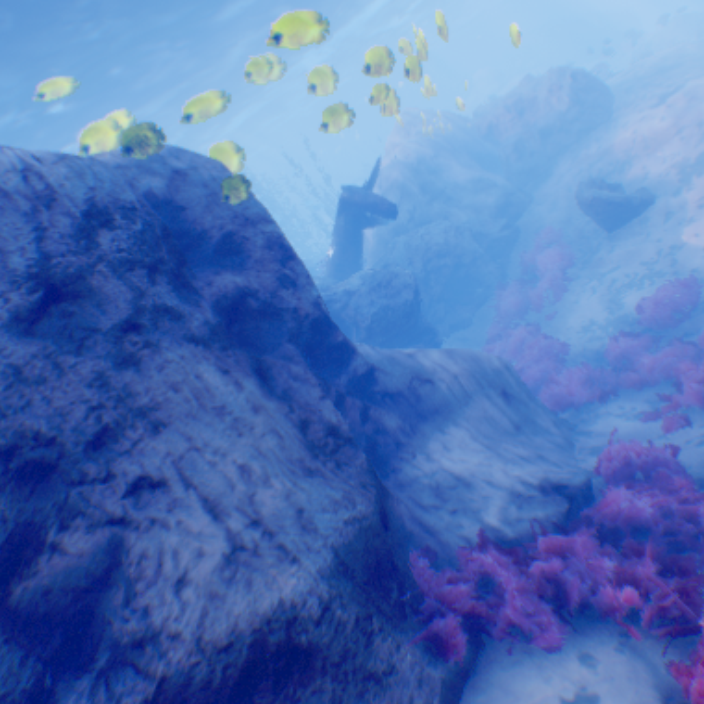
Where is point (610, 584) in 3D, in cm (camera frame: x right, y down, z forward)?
(248, 216, 589)

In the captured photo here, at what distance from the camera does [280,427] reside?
6.16 meters

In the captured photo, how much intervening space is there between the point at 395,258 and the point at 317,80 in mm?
10256

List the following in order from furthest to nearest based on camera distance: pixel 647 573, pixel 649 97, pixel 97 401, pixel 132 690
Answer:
1. pixel 649 97
2. pixel 647 573
3. pixel 97 401
4. pixel 132 690

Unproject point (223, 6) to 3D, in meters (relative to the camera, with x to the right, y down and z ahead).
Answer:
(-5.13, -13.81, 22.22)

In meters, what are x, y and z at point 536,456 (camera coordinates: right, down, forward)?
(2.80, 1.51, 9.08)

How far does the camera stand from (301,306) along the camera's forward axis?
808cm

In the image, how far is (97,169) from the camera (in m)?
6.16

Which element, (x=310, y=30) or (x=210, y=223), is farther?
(x=210, y=223)

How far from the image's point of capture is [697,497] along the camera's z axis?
23.0 ft

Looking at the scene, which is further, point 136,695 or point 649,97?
point 649,97

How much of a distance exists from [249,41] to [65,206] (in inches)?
1053

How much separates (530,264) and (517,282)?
0.74 metres

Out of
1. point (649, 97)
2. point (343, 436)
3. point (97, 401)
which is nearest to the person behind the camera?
point (97, 401)

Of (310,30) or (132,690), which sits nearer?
(132,690)

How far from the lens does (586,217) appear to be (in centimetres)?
1857

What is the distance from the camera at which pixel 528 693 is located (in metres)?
5.47

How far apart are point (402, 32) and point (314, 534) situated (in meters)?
55.8

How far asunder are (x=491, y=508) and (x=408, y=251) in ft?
41.9

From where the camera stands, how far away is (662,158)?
54.5 feet

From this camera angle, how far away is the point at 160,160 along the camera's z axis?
773cm

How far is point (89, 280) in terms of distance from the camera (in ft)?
18.7

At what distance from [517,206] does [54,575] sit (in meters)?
19.8
